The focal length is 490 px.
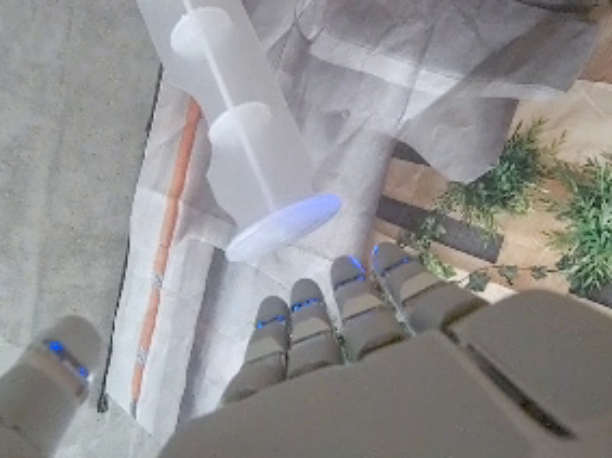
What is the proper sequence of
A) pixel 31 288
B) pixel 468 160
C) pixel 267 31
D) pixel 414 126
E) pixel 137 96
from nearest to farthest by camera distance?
pixel 468 160 → pixel 414 126 → pixel 267 31 → pixel 31 288 → pixel 137 96

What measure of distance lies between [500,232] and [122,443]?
41.23 inches

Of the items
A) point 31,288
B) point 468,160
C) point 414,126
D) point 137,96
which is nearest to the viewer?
point 468,160

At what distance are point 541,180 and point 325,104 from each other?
324 mm

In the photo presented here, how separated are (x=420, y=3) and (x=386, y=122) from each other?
14.2cm

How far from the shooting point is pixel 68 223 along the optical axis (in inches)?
38.12

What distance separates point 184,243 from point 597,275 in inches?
26.49

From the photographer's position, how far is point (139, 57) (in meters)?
1.012

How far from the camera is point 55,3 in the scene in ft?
2.860

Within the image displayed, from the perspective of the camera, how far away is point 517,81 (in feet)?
1.768

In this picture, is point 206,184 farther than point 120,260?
No

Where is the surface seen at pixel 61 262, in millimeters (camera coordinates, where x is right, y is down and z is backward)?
(-501, 64, -976)

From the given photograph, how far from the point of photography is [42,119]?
0.891 metres

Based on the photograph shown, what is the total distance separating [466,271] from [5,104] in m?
0.802

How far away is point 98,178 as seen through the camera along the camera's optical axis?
3.276ft

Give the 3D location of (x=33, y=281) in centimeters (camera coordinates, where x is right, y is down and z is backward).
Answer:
(-54.0, 9.7, -94.0)

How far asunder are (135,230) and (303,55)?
51.9 centimetres

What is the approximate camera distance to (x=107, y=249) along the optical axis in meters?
1.046

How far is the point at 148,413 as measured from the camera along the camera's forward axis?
37.86 inches

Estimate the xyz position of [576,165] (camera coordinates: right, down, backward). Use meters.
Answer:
(0.266, -0.057, -0.487)

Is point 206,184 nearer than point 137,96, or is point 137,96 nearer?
point 206,184

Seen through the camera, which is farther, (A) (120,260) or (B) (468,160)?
(A) (120,260)

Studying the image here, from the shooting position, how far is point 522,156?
1.700 feet
